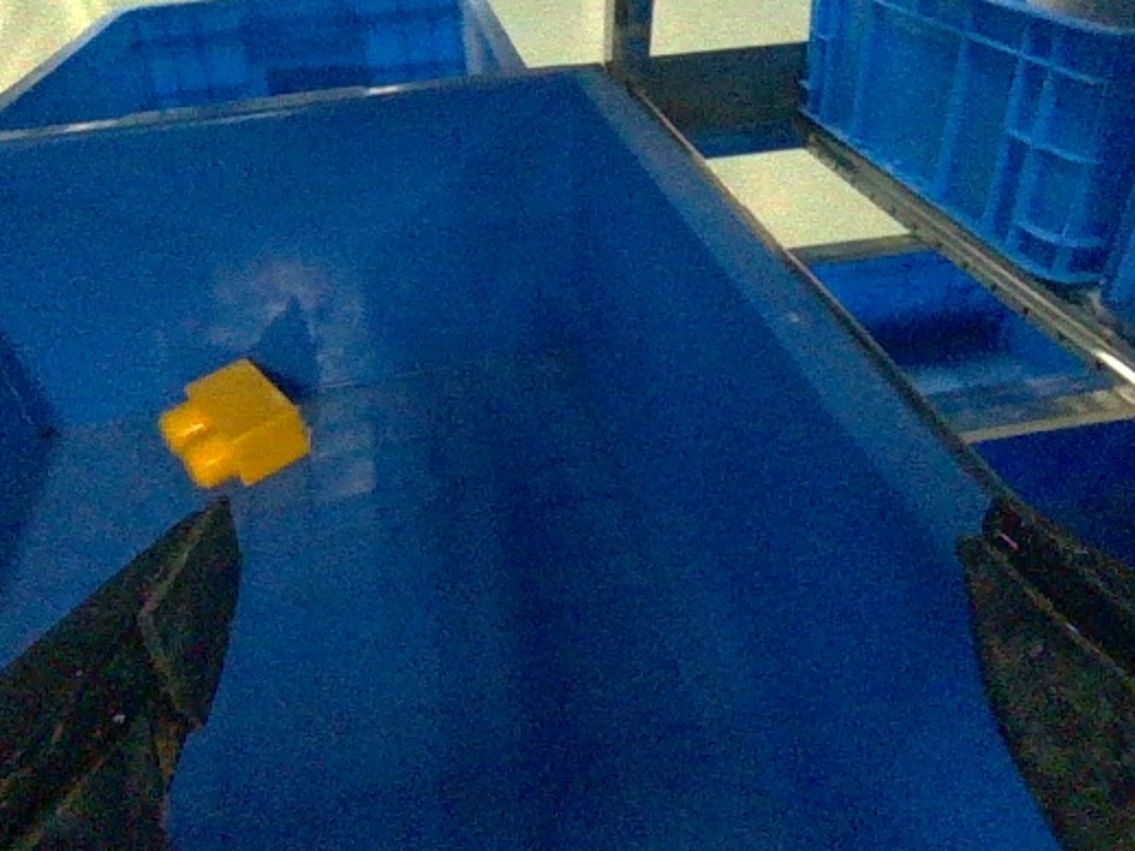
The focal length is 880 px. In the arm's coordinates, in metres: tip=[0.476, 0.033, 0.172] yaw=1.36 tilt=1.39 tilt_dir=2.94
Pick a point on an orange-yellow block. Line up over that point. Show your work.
Orange-yellow block: pixel (235, 425)
Spot straight below the gripper: below the picture
Offset right in the picture ≈ -0.165 m
Offset up in the picture ≈ 0.247 m
Picture right, in the arm's axes = (cos(yaw), sin(yaw)) = (cos(1.36), sin(1.36)) = (0.209, 0.978)
Picture up, in the arm's axes = (-sin(yaw), cos(yaw)) = (-0.978, 0.209)
Move = offset right · picture right + offset up · picture up = -0.165 · (0.209, 0.978) + 0.247 · (-0.978, 0.209) = (-0.276, -0.110) m
New position = tip + move = (0.476, 0.033) + (-0.276, -0.110) = (0.200, -0.077) m
Length of the move = √((-0.276)² + (-0.110)²) = 0.297 m
Lined up to begin with (within 0.02 m)? 0.297 ≥ 0.02, so no
